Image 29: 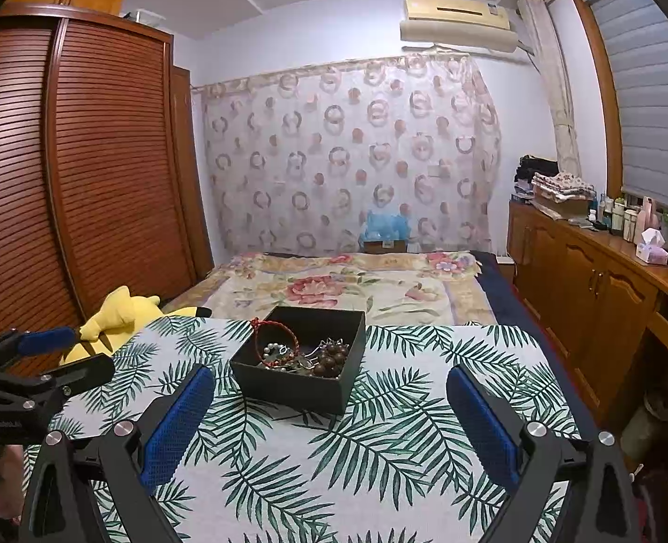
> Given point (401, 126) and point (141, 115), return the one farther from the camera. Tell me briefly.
Point (401, 126).
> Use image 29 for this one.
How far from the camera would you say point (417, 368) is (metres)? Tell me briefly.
Around 0.3 m.
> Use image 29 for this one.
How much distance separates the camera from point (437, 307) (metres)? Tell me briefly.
Roughly 1.0 m.
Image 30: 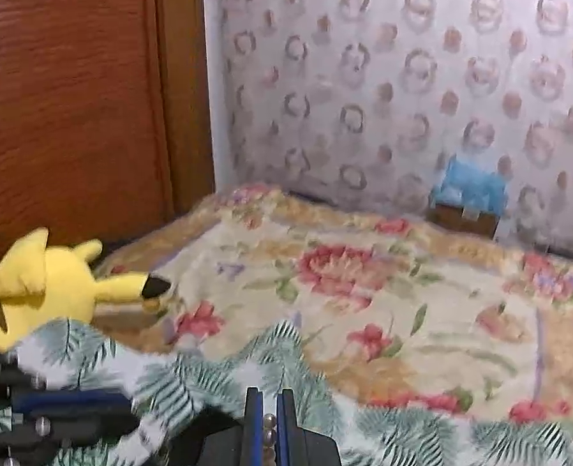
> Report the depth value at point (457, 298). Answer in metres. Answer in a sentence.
Its depth is about 1.0 m.
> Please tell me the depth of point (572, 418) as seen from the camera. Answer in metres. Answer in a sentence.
I'd say 0.6 m.
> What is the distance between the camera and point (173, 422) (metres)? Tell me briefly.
Estimated at 0.3 m.
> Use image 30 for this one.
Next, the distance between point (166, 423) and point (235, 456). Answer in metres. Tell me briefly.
Close to 0.3 m.
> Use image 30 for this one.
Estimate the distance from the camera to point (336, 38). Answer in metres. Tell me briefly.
Depth: 1.8 m.
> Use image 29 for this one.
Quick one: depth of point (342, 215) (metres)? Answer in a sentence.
That's 2.2 m.
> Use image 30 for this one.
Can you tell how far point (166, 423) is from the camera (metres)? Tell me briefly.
Close to 0.3 m.
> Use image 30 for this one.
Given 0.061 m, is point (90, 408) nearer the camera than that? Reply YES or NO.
NO
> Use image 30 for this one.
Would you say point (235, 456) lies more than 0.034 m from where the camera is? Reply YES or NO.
YES
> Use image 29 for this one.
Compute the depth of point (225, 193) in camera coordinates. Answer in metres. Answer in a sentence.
I'd say 2.2 m.
